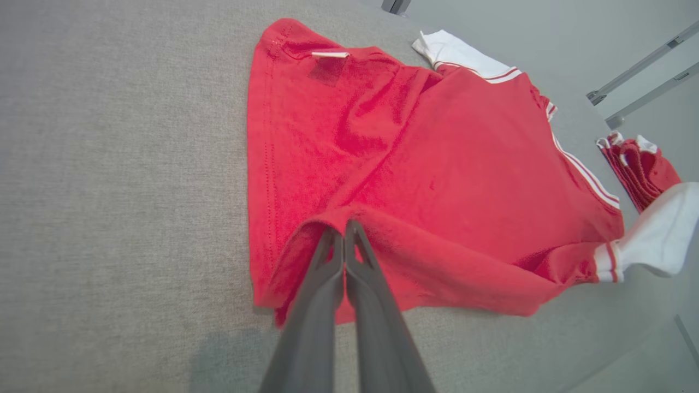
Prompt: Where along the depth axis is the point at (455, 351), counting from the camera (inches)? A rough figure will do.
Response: 7

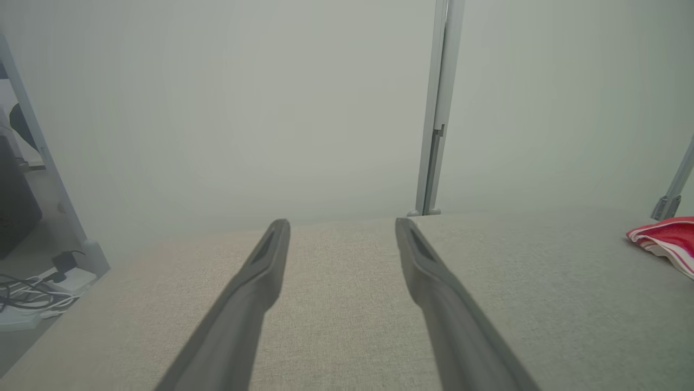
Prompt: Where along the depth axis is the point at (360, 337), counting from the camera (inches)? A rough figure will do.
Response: 11

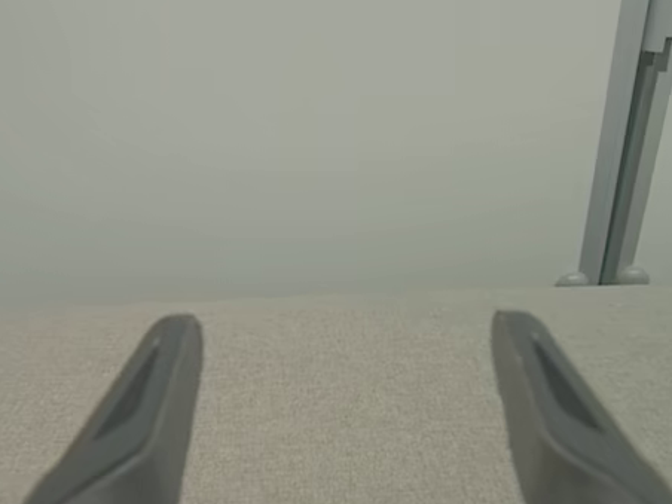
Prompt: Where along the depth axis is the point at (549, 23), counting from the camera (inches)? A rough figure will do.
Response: 27

